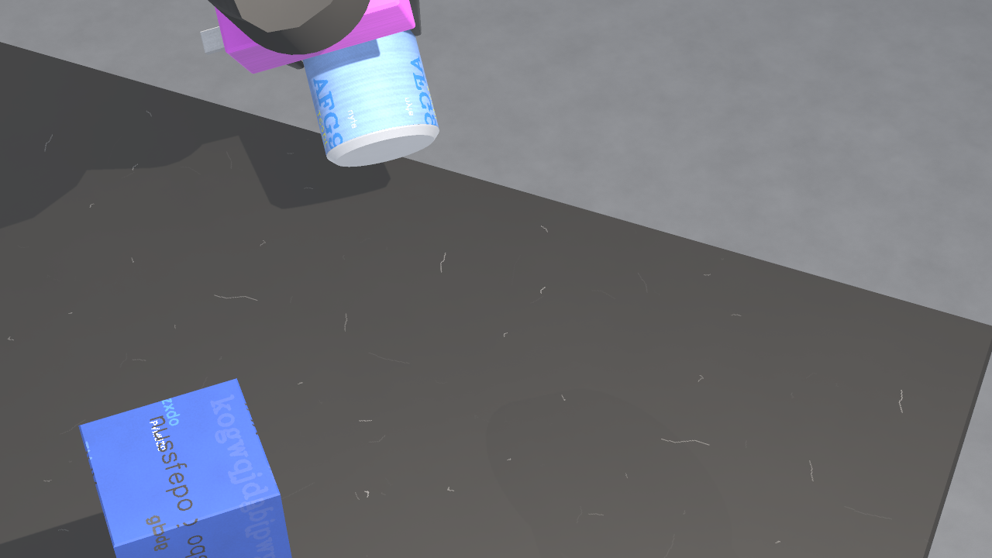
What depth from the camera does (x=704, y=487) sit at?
0.974 metres

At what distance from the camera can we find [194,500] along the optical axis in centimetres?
73.6

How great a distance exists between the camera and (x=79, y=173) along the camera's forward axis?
3.796 ft

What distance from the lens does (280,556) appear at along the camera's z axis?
76.9 centimetres

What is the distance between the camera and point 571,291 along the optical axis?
107.7 centimetres

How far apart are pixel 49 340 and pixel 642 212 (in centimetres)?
106.3

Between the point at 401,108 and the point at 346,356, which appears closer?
the point at 401,108

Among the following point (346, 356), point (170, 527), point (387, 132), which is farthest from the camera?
point (346, 356)

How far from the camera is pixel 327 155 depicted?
0.991 m

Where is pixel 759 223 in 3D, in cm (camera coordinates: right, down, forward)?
(30.1, -6.3, 200.4)

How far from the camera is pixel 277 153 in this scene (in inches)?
45.94

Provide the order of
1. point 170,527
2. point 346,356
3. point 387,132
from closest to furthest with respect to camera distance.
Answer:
point 170,527 → point 387,132 → point 346,356

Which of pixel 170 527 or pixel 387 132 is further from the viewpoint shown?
pixel 387 132

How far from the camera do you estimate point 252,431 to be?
2.495 ft

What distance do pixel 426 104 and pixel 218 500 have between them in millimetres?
325

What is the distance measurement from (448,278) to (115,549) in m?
0.402

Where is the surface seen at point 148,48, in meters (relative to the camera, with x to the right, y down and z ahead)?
(-0.444, -0.295, 2.237)

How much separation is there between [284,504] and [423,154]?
115.5 cm

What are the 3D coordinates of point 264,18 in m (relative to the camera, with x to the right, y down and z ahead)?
(-0.093, -0.105, 0.706)

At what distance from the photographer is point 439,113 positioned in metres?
2.142

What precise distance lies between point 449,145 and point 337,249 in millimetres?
1008

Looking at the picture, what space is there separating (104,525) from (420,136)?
10.92 inches
